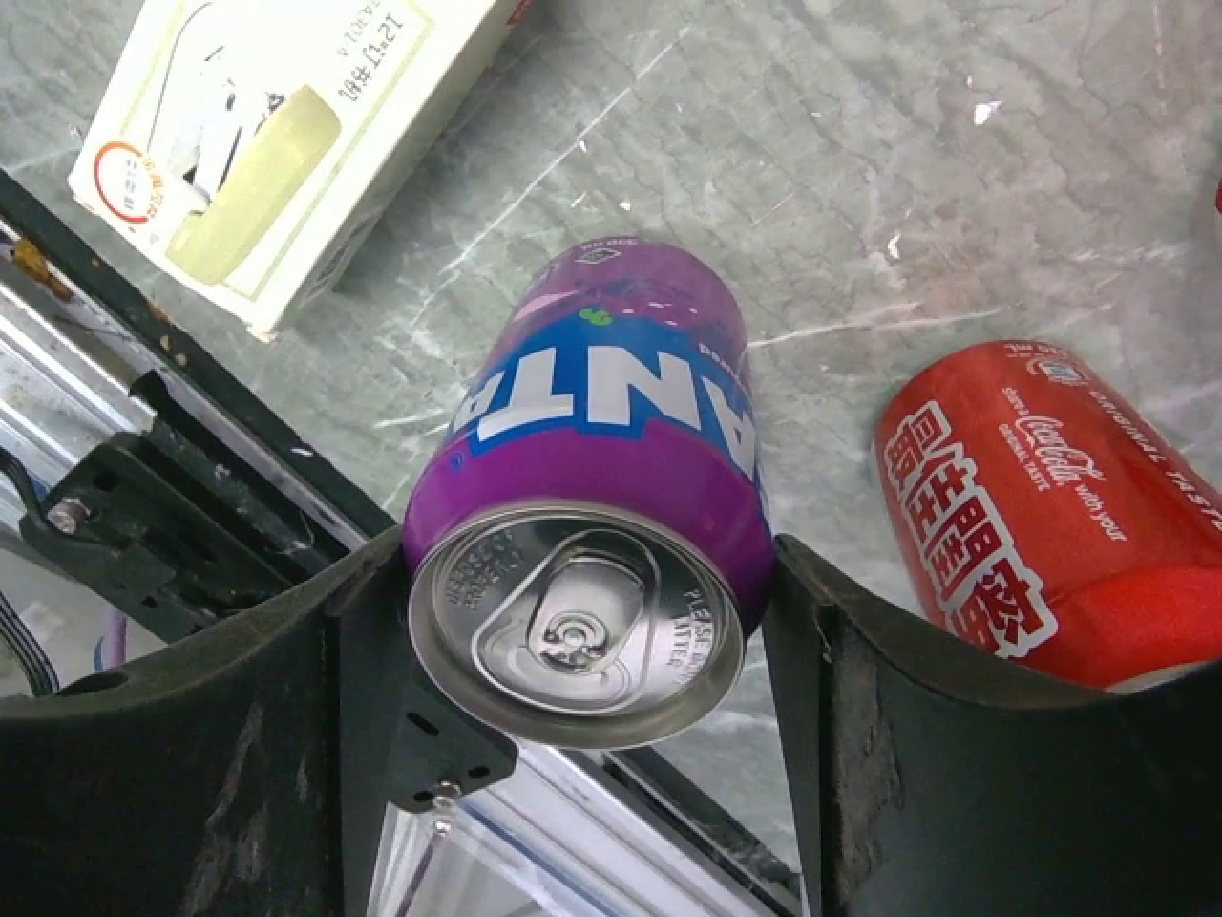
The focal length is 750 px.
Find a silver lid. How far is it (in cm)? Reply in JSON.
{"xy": [566, 621], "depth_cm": 12.0}
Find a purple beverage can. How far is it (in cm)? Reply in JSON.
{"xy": [587, 539], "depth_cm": 11.2}
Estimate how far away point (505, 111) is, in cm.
18.5
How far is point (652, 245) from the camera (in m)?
0.193
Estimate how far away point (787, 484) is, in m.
0.237
